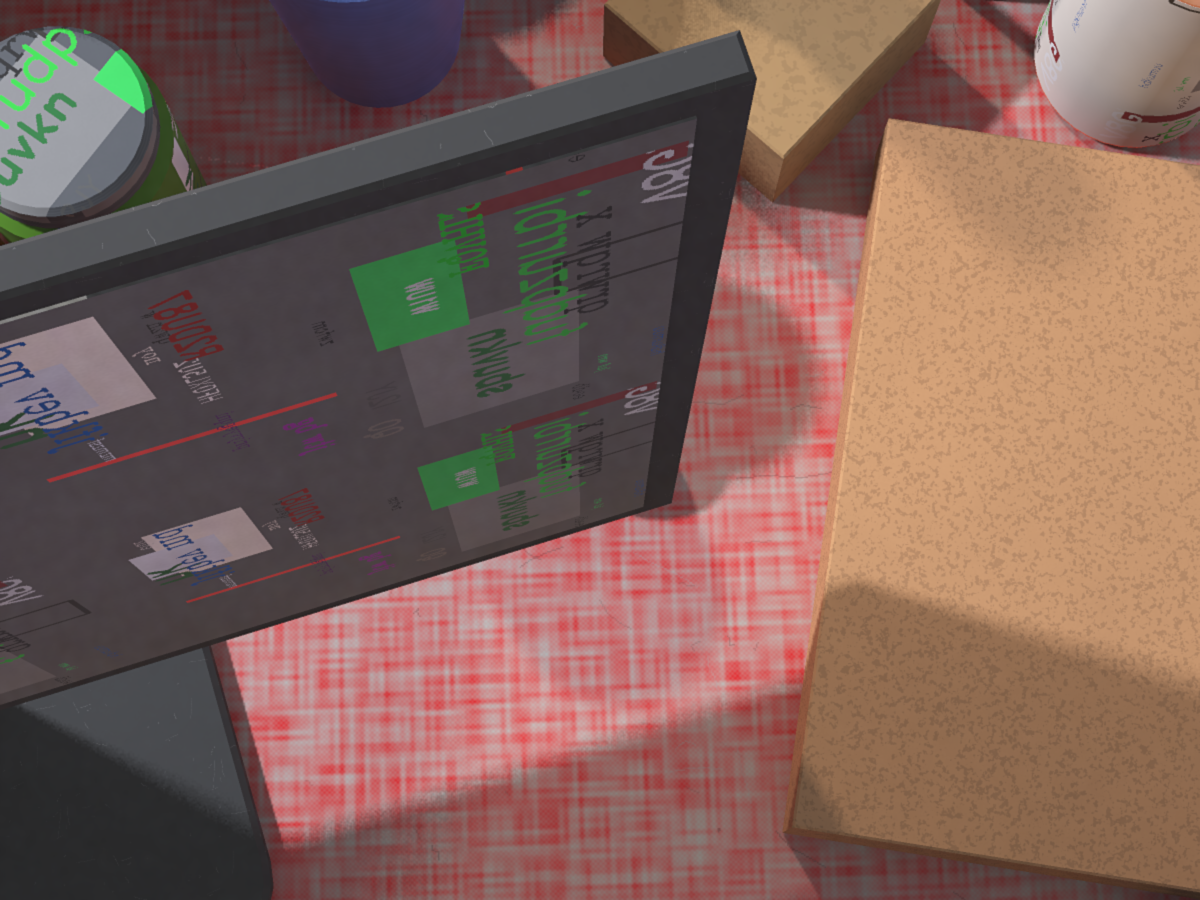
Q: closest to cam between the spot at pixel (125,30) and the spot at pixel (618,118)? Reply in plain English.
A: Of the two, the spot at pixel (125,30) and the spot at pixel (618,118), the one nearest the camera is the spot at pixel (618,118).
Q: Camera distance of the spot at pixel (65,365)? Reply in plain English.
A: The picture puts the spot at pixel (65,365) at a depth of 35.1 centimetres.
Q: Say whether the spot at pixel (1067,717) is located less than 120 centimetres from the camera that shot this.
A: Yep
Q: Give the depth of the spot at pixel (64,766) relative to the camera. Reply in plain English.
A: The depth of the spot at pixel (64,766) is 70.4 centimetres.
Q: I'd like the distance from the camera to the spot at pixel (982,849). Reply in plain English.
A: The spot at pixel (982,849) appears at a camera distance of 67.5 centimetres.
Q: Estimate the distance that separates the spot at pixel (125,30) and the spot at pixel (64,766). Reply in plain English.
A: Going straight from the spot at pixel (125,30) to the spot at pixel (64,766) covers 25.5 centimetres.
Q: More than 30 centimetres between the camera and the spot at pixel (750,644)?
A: Yep
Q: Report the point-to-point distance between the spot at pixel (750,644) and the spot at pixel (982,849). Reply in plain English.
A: The real-world distance between the spot at pixel (750,644) and the spot at pixel (982,849) is approximately 10.2 centimetres.
